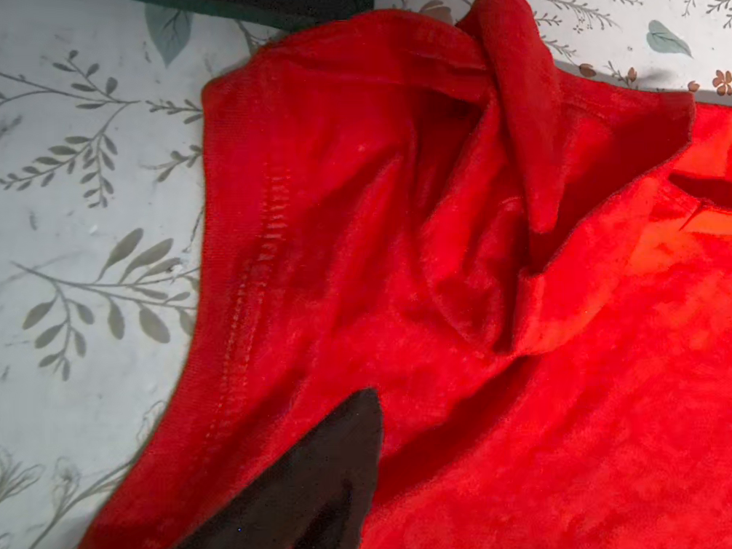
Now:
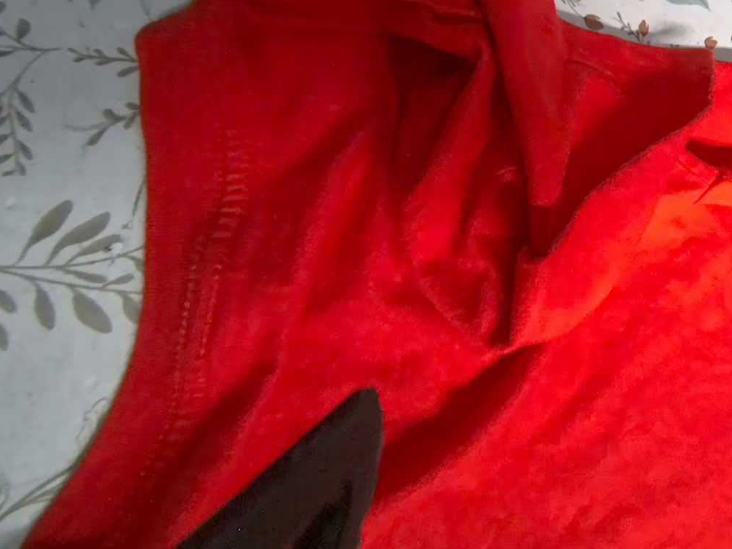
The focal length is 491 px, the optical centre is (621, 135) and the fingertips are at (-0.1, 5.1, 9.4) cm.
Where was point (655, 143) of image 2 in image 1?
[640, 175]
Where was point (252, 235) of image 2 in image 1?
[290, 258]
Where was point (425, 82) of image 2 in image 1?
[440, 125]
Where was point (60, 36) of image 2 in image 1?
[140, 91]
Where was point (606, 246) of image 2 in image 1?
[597, 266]
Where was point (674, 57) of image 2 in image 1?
[658, 99]
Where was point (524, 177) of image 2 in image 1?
[524, 205]
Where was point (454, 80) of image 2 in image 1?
[465, 122]
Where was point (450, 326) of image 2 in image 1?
[458, 339]
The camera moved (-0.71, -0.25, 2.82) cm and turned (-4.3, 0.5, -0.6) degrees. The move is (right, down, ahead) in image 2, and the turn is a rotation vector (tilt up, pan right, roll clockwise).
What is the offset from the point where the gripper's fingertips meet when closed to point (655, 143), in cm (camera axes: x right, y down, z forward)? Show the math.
Same point in image 1: (640, 175)
Lens distortion: small
With the camera's turn undone = (640, 175) rotated by (4.3, -0.5, 0.6) degrees = (635, 138)
Disparity in x = 635 - 655 = -20 px
Pixels from centre = 635 - 621 = 14 px
Depth = (focal length * move right - pixels from centre * move ahead) / disparity = (491 * (-0.71) - 14 * 2.82) / (-20) = (-348.61 - 39.48) / (-20) = -388.09 / (-20) = 19.4 cm
Right of the camera = (x - centre x) * depth / focal length = (655 - 621) * 19.4 / 491 = 1.3 cm
Down from the camera = (y - centre y) * depth / focal length = (143 - 135) * 19.4 / 491 = 0.3 cm
From the fingertips = (right, down, depth) - fingertips = (1.3, 0.3, 19.4) - (-0.1, 5.1, 9.4) = (1.4, -4.8, 10.0) cm
Between the fingers? no
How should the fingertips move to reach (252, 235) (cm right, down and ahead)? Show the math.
Same point in image 1: (290, 258)
Lens distortion: small
With the camera's turn undone = (290, 258) rotated by (4.3, -0.5, 0.6) degrees = (288, 217)
Disparity in x = 288 - 252 = 36 px
Pixels from centre = 288 - 621 = -333 px
Depth = (focal length * move right - pixels from centre * move ahead) / disparity = (491 * (-0.71) - (-333) * 2.82) / 36 = (-348.61 - (-939.06)) / 36 = 590.45 / 36 = 16.4 cm
Right of the camera: about -12.4 cm
Down from the camera: about 3.1 cm
From the fingertips = (right, down, depth) - fingertips = (-12.4, 3.1, 16.4) - (-0.1, 5.1, 9.4) = (-12.3, -2.0, 7.0) cm
Between the fingers? no
